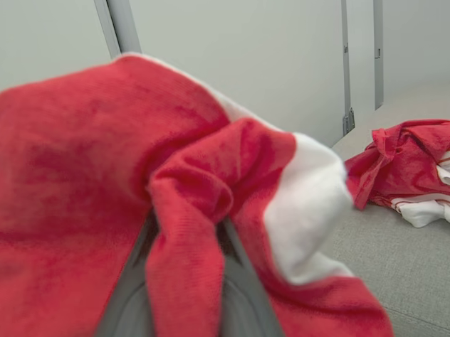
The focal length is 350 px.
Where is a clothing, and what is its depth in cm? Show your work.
Pixel: (419, 169)
Edge pixels: (418, 227), (428, 119)
Size in the image = sqrt((428 - 418)^2 + (227 - 119)^2) = 108 px
True size ≈ 15.4 cm
Depth = focal length * true size / size in the image = 350 * 15.4 / 108 = 49.9 cm
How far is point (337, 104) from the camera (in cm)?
140.9
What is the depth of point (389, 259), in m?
0.458
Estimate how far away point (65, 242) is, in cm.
10.6
